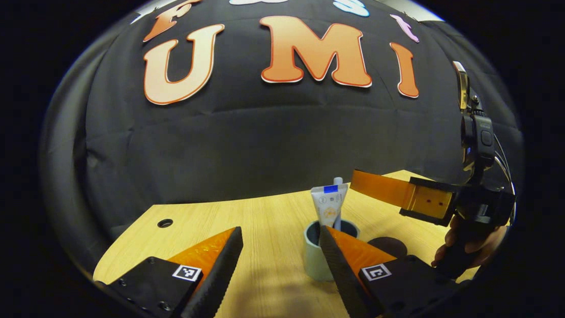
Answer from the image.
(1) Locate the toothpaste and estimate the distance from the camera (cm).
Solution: [330, 206], 19.9cm
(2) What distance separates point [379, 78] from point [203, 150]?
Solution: 70.4cm
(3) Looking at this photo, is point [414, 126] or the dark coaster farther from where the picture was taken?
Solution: Point [414, 126]
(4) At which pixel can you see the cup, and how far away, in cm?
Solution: [319, 256], 17.7cm
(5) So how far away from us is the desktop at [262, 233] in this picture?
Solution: 35.1cm
